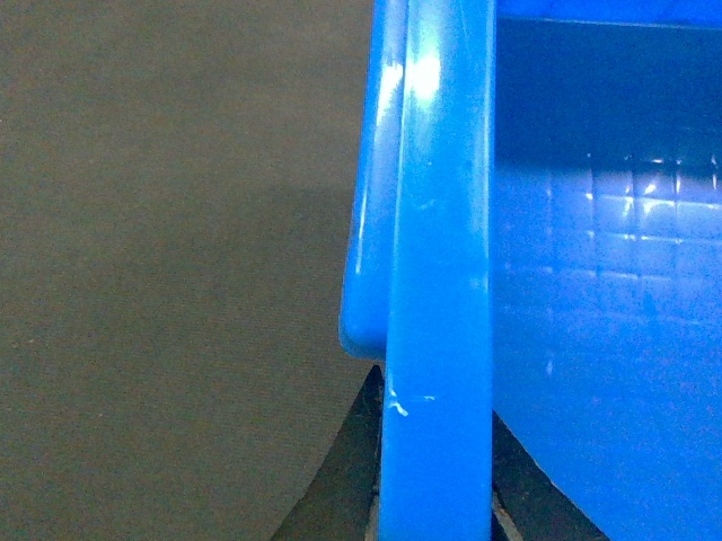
### Which of the point at (411,76) and the point at (529,313) is the camera farther from?
point at (529,313)

### Which is closer to the camera if you compare the point at (458,86) and the point at (95,338)?
point at (458,86)

### Tell which is farther away: the point at (588,62) or the point at (28,212).
point at (28,212)

### Depth of the point at (45,462) from the viewer (inches)? Number only.
11.0

